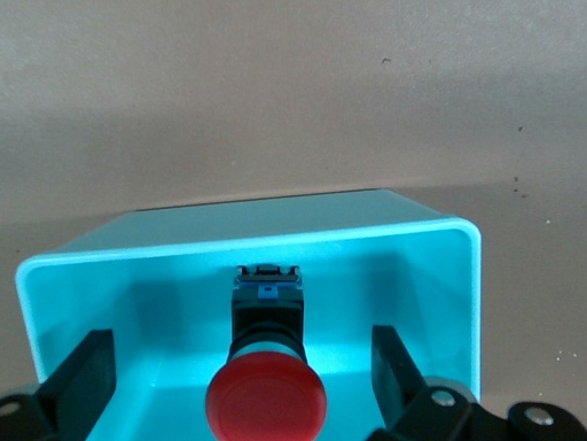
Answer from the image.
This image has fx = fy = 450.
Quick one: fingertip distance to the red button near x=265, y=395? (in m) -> 0.032 m
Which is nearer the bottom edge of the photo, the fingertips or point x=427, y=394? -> point x=427, y=394
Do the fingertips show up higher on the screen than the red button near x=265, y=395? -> yes
